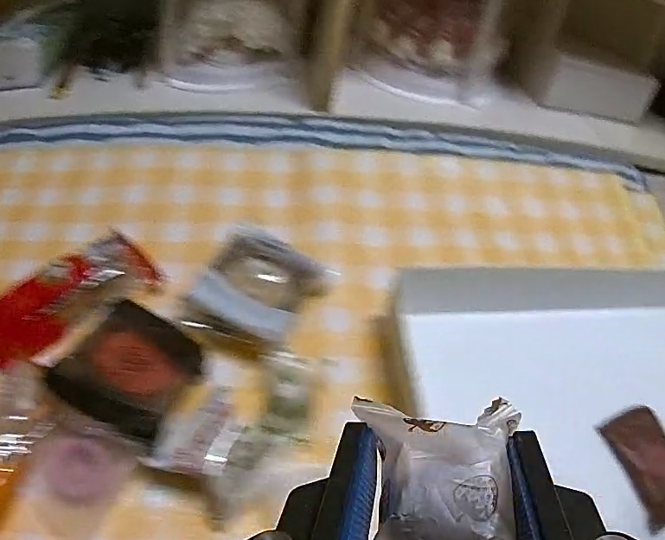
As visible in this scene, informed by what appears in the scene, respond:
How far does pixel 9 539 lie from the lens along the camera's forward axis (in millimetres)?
236

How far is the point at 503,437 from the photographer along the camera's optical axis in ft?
0.356

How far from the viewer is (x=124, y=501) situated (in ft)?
0.884

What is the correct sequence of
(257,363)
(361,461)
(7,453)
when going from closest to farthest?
(361,461)
(7,453)
(257,363)

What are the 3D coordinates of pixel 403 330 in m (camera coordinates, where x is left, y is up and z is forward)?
(-0.045, -0.038, 0.342)

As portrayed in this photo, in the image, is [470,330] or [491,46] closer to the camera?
[470,330]

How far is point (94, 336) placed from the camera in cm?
30.1

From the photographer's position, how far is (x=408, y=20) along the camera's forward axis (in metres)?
0.543

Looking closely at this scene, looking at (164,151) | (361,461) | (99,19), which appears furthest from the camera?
(99,19)

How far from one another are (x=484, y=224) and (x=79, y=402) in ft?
1.143

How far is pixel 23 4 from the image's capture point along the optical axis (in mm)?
516

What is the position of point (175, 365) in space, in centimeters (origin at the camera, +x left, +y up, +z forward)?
(9.3, -5.4, 30.7)

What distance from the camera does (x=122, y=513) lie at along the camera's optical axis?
26.4 centimetres

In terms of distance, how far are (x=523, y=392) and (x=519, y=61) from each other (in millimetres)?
459

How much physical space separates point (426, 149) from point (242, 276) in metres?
0.247

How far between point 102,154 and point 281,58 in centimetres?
21.5

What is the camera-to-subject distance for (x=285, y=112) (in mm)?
520

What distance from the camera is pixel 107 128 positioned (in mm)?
469

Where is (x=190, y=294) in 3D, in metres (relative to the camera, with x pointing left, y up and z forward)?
(0.090, -0.014, 0.336)

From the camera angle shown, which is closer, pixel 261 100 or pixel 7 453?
pixel 7 453

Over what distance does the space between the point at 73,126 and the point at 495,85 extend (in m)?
0.504

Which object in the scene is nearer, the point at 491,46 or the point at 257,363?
the point at 257,363

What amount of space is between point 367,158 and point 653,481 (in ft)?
1.173
